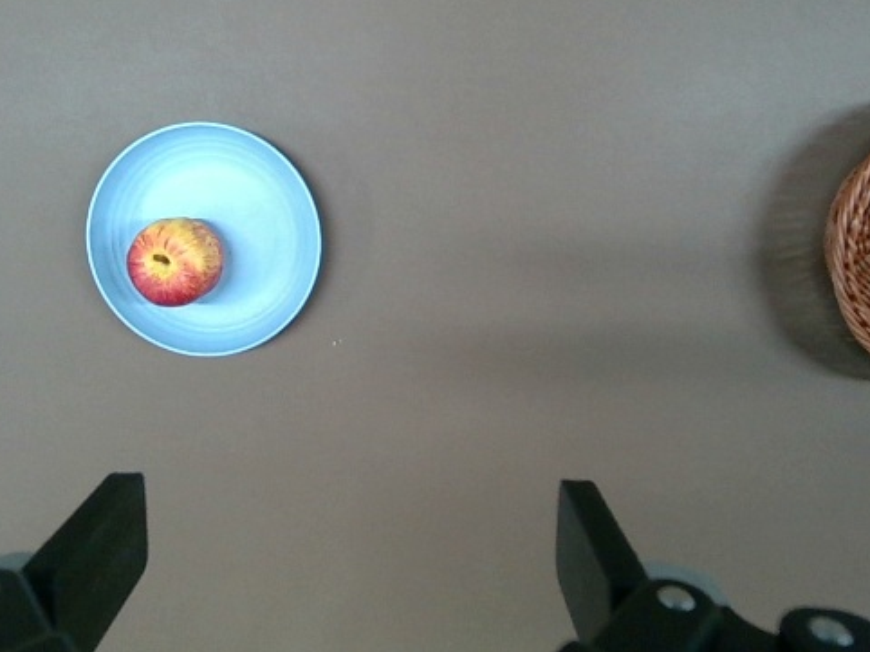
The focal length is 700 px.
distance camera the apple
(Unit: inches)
21.6 inches
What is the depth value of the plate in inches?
23.9 inches
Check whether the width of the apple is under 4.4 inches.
Yep
